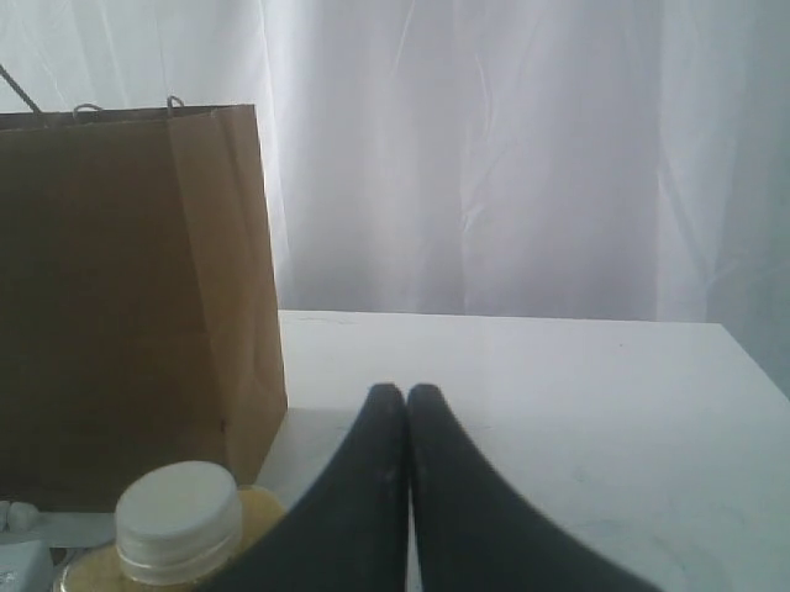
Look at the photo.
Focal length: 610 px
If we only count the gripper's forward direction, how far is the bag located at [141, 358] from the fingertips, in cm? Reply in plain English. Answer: The forward offset of the bag located at [141, 358] from the gripper's fingertips along the tool axis is 24.3 cm.
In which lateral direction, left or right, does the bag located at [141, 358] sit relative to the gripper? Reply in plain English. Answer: With respect to the fingers, the bag located at [141, 358] is located on the left.
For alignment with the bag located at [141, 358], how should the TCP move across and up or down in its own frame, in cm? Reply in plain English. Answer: The in-plane displacement from the gripper axis to the bag located at [141, 358] amounts to 15.7 cm left and 11.2 cm down.
